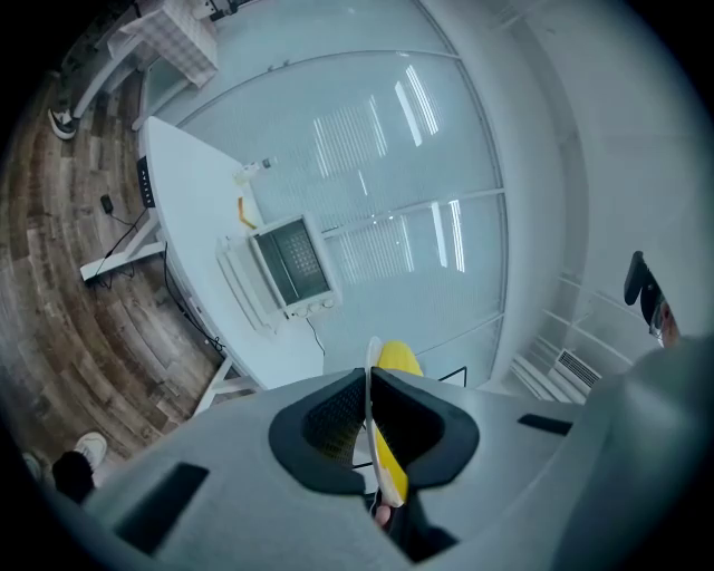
[request] I want to know how far the surface at [425, 216] is from the camera. (Unit: meters)
[reply] ~0.921 m
[request] I want to know how far the surface at [466, 281] is from the camera. (Unit: meters)
[reply] ~1.126 m
[request] I want to know how far the surface at [278, 176] is from the camera. (Unit: meters)
[reply] ~0.735 m
[request] I want to know how far the surface at [330, 332] is from the camera. (Unit: meters)
[reply] ~1.108 m
[request] I want to know how far the surface at [222, 190] is from the camera. (Unit: meters)
[reply] ~0.475 m
[request] I want to know how far the surface at [420, 152] is from the camera. (Unit: meters)
[reply] ~0.778 m
